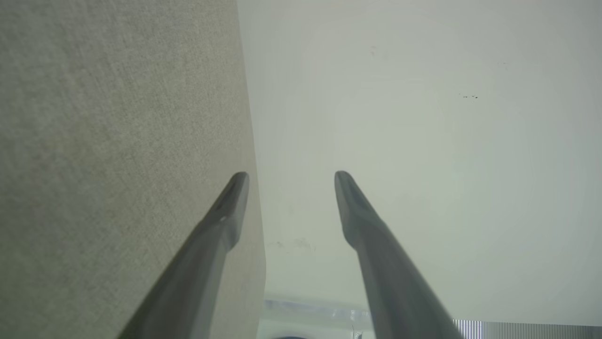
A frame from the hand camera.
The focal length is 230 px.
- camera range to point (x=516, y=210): 713 mm
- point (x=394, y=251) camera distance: 67 mm
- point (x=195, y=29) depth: 196 mm
